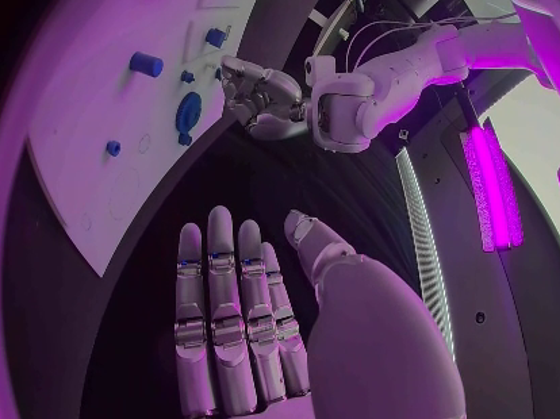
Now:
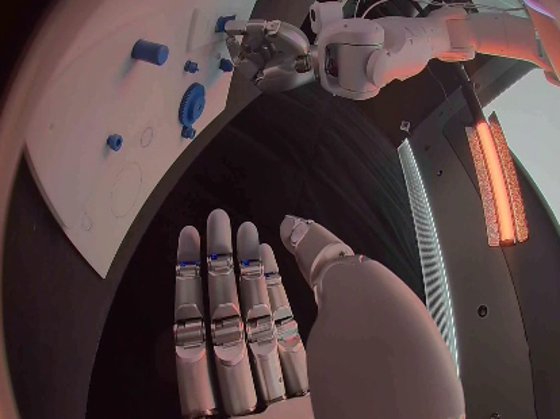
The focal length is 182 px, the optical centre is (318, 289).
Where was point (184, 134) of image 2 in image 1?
[181, 141]
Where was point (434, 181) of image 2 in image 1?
[432, 189]
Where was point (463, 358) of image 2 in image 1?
[460, 365]
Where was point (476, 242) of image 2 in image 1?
[473, 248]
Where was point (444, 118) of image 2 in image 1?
[441, 125]
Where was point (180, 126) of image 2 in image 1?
[177, 133]
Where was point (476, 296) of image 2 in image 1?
[474, 303]
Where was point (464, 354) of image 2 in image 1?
[462, 361]
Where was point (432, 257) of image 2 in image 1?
[429, 263]
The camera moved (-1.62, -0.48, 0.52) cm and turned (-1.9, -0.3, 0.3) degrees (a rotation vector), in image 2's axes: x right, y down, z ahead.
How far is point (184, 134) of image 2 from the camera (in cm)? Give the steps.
Same point in image 1: (181, 141)
Lens distortion: too large to triangulate
Depth by eye: about 22.5 cm
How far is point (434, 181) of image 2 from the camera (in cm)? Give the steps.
Same point in image 1: (432, 189)
Lens distortion: too large to triangulate
Depth by eye: about 180.5 cm
